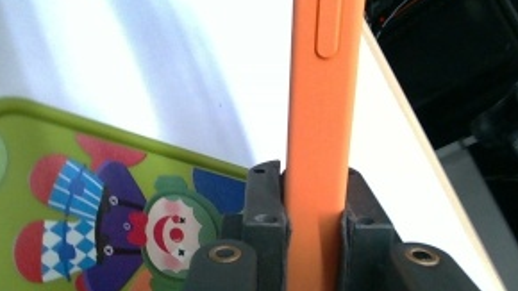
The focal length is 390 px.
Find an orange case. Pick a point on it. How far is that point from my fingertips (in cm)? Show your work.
Where the fingertips would meet: pixel (293, 186), depth ≈ 11.2 cm
Orange case: pixel (322, 129), depth ≈ 7.5 cm
Forward = object depth − fingertip depth = 7.5 − 11.2 = -3.7 cm
Right of the fingertips ≈ 0.3 cm
Down from the fingertips ≈ -1.3 cm
Distance = √(forward² + right² + down²) = √((-3.7)² + 0.3² + (-1.3)²) = 3.9 cm
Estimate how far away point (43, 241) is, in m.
0.12
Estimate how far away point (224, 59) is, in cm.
23.1
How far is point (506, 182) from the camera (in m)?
1.33
